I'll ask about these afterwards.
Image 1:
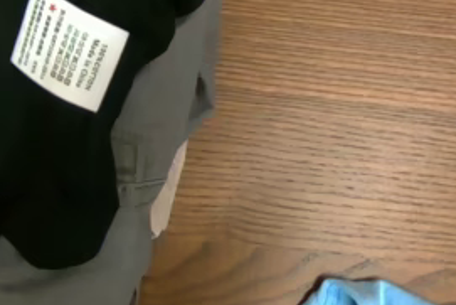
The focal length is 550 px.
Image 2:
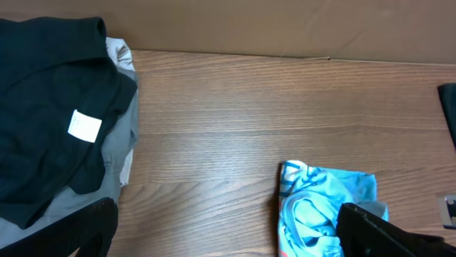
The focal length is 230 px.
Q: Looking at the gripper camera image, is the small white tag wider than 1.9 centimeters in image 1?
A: Yes.
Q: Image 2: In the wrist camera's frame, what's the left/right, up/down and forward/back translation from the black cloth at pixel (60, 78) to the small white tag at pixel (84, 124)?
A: 3.1 centimeters right, 5.2 centimeters down, 0.8 centimeters back.
